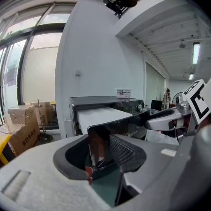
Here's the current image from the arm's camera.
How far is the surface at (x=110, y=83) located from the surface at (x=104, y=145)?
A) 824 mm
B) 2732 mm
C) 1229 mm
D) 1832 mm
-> C)
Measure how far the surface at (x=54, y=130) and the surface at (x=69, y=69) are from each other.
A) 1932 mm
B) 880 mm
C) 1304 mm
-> C)
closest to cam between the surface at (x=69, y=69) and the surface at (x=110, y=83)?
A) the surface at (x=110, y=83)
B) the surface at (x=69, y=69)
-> B)
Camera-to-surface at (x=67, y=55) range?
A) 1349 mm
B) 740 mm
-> B)
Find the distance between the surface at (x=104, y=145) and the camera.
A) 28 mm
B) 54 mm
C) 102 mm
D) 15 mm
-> C)
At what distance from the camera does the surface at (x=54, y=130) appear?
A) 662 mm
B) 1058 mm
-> B)
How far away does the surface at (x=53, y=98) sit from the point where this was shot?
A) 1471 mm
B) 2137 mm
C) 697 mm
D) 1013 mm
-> D)
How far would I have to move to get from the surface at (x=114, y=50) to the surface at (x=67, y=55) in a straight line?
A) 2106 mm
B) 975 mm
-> B)
